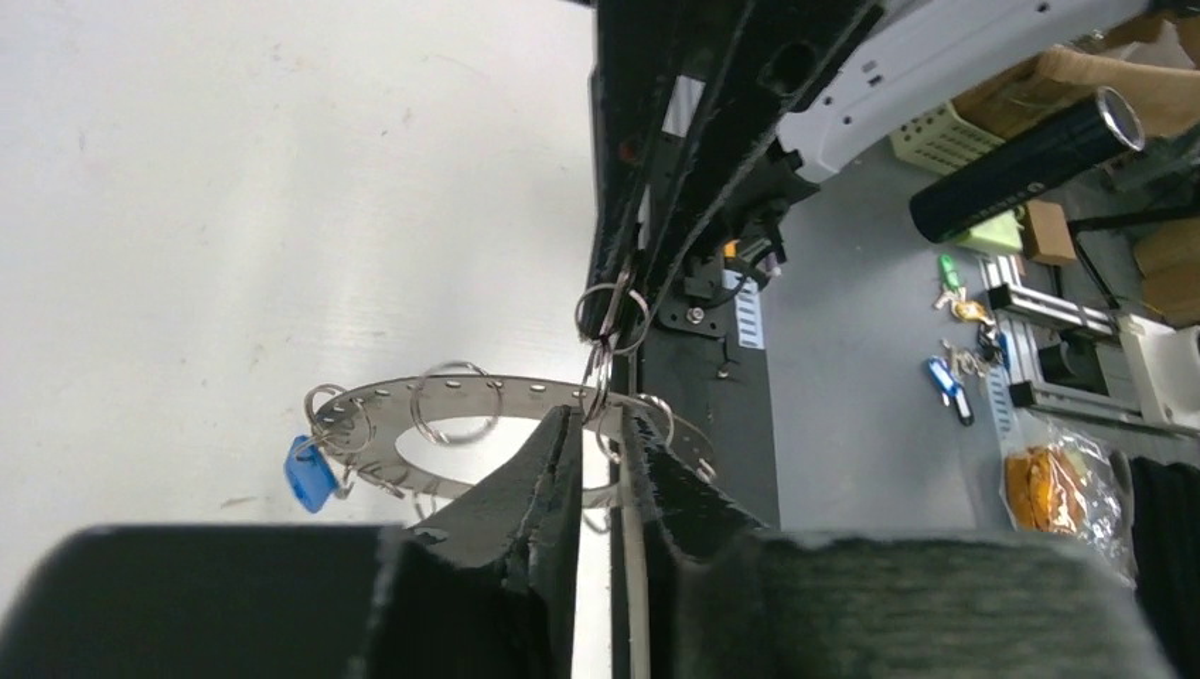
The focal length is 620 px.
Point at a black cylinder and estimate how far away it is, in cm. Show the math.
Position in the image: (1026, 149)
Endpoints: (1012, 140), (1037, 195)
Apparent size = sqrt((1037 - 1012)^2 + (195 - 140)^2) = 60 px
Physical size ≈ 6.4 cm
Distance = focal length * physical size / apparent size = 620 * 6.4 / 60 = 66.1 cm
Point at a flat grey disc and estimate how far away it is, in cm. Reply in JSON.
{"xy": [546, 389], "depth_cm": 16.7}
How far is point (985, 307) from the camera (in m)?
0.755
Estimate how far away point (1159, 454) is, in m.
0.841
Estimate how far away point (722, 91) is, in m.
0.118
